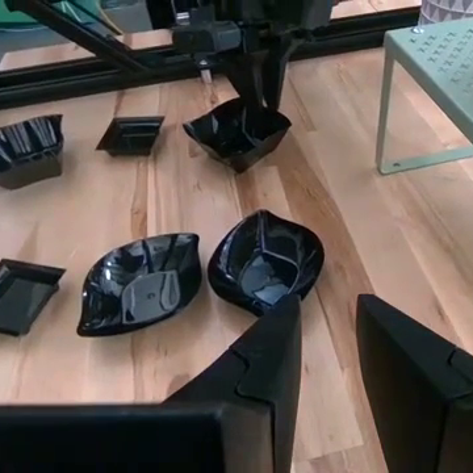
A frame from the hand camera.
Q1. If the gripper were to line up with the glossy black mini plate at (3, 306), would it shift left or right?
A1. Left.

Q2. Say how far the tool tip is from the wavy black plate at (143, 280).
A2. ~9.8 in.

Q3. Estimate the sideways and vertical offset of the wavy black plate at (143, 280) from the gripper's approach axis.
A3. 4.9 in left, then 3.5 in down.

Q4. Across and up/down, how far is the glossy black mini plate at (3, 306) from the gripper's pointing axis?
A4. 9.4 in left, then 4.5 in down.

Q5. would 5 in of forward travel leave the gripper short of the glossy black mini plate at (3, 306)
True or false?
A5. True.

